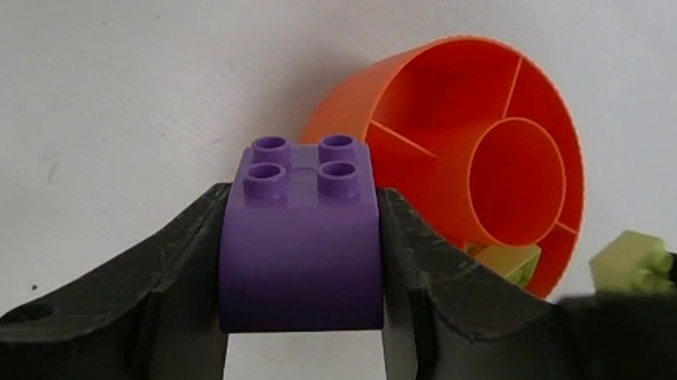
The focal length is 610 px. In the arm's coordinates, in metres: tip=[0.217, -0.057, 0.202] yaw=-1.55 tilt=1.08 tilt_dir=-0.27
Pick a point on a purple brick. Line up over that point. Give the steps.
Purple brick: at (300, 252)
Where the gripper would land: (303, 198)
Offset right in the image ≈ -0.014 m
Offset up in the image ≈ -0.010 m
Image right, in the arm's axes = (cos(yaw), sin(yaw)) = (cos(-1.55), sin(-1.55)) = (0.021, -1.000)
Image up, in the arm's axes = (-sin(yaw), cos(yaw)) = (1.000, 0.021)
Move = offset right × image right + offset up × image up = -0.014 × (0.021, -1.000) + (-0.010) × (1.000, 0.021) = (-0.010, 0.014) m
Goal = tip + move = (0.217, -0.057) + (-0.010, 0.014) = (0.207, -0.043) m
Length of the move = √((-0.010)² + 0.014²) = 0.017 m
Lined up to begin with (within 0.02 m)? 0.017 < 0.02, so yes
